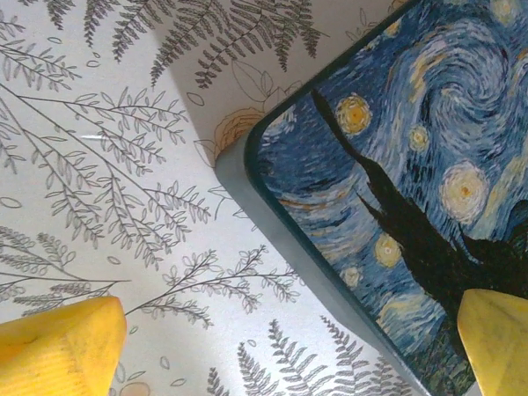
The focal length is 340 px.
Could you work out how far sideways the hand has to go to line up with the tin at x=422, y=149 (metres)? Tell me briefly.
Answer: Just about 0.047 m right.
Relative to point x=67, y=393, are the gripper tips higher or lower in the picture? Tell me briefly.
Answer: In the picture, the gripper tips appear higher than point x=67, y=393.
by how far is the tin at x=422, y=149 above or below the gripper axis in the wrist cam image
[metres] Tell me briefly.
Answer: It's 0.030 m up.
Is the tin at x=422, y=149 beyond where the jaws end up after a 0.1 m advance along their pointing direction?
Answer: No
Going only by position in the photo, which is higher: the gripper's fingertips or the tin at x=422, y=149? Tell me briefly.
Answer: The tin at x=422, y=149 is higher in the photo.
